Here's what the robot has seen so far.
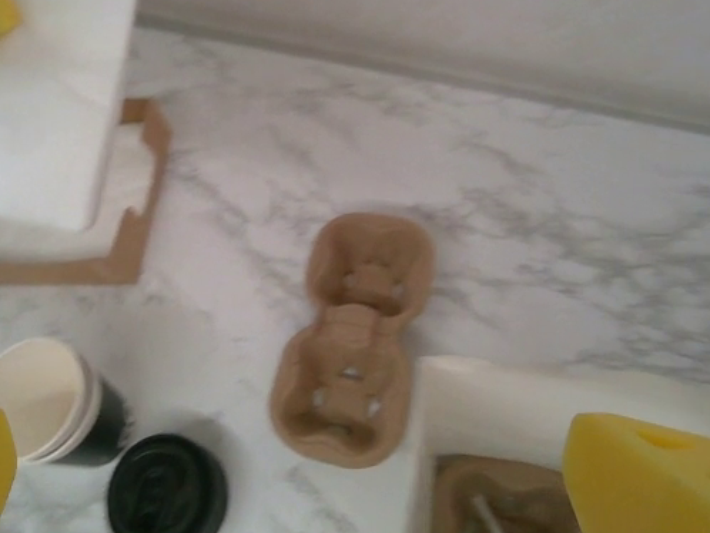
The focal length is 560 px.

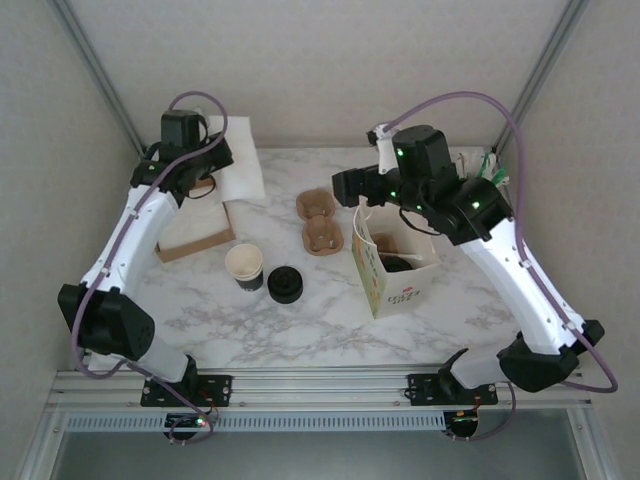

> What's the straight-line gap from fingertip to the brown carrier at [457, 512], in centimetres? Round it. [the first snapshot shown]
36 cm
